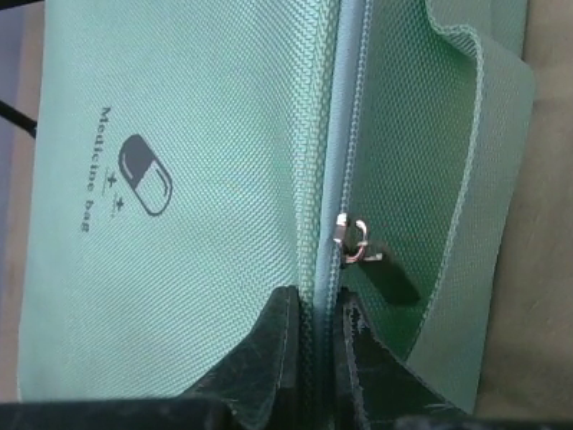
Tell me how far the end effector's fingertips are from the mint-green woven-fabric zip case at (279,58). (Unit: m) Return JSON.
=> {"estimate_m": 0.065}
